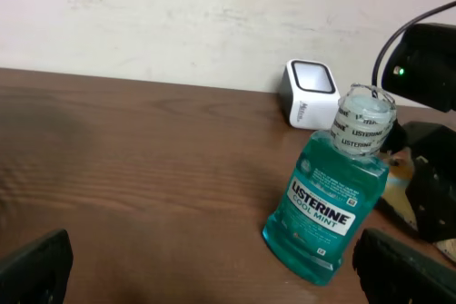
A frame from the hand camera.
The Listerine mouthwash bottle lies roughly 156 mm from the fingertips.
